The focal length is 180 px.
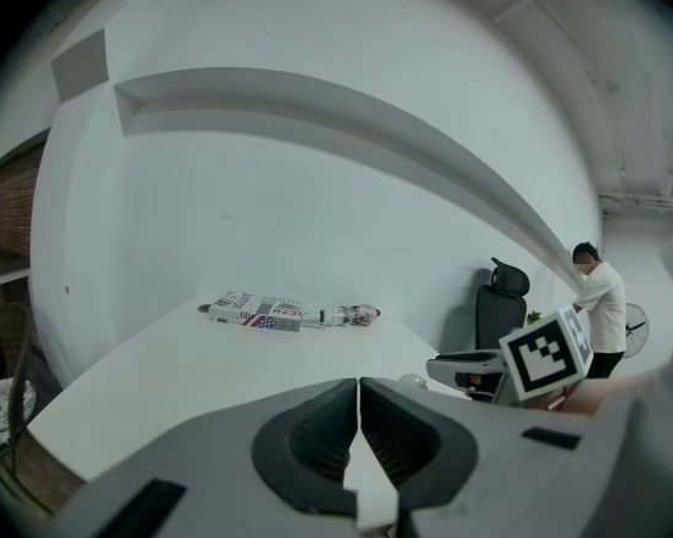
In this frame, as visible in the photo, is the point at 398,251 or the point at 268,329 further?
the point at 398,251

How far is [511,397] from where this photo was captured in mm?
110

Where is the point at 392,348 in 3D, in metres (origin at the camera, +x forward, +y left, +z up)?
(0.490, -0.162, -0.234)

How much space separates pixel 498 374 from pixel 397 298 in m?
0.60

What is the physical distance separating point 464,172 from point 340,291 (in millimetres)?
767

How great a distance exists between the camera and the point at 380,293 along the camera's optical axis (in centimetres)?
71.2

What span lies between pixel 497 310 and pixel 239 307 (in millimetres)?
1060

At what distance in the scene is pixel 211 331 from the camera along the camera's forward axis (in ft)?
1.29

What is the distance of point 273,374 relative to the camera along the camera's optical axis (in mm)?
308

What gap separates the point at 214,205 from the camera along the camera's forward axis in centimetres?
55.5

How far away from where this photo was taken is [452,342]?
2.769 ft

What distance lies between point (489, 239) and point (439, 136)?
611mm

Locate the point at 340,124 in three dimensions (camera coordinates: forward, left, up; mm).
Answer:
(588, -3, 531)

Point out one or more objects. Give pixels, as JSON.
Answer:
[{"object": "person", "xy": [600, 296]}]

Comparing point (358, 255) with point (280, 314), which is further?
point (358, 255)

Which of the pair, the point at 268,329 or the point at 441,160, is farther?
the point at 441,160

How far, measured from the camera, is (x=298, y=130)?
567 mm

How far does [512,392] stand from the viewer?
110mm
